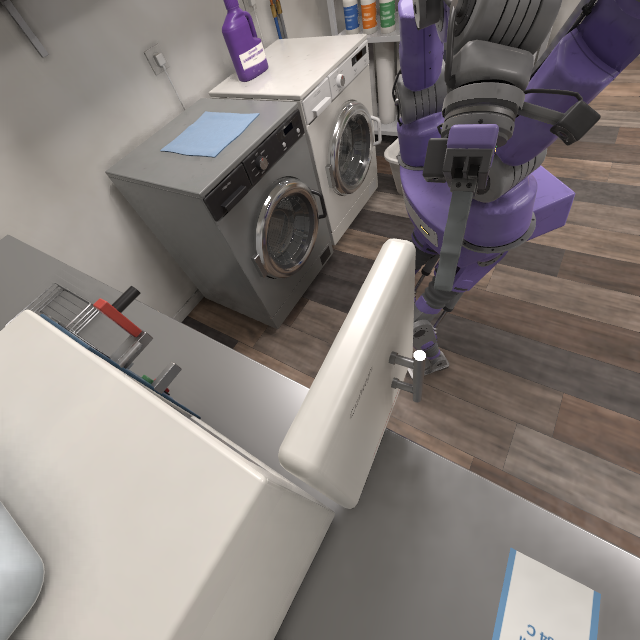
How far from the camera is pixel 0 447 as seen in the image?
0.289 meters

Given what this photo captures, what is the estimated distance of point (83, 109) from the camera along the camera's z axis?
1.245 meters

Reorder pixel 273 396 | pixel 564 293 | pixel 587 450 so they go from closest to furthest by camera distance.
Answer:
pixel 273 396
pixel 587 450
pixel 564 293

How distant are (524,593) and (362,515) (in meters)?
0.196

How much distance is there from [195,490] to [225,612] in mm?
99

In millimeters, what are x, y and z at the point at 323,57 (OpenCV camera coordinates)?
(16, -1210, 1524)

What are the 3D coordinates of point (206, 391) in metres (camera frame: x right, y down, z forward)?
(-0.212, 0.133, 0.617)

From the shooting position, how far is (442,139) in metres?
0.318

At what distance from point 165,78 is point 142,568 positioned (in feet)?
5.990

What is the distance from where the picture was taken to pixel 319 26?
6.933 ft

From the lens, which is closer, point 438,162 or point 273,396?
point 438,162

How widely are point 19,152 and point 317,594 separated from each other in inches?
61.39

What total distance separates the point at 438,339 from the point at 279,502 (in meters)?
1.406

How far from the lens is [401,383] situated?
0.421 m

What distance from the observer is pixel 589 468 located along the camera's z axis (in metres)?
1.146

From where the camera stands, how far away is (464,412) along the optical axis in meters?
1.336

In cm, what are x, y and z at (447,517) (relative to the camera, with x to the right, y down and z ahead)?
(16.7, 25.8, 43.2)

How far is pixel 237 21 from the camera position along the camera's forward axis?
139.6cm

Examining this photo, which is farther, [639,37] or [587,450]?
[587,450]

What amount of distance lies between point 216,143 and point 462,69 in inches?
46.43

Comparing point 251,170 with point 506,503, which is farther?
point 251,170

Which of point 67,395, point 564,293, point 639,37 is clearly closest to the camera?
point 67,395

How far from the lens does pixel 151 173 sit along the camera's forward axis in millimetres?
1234
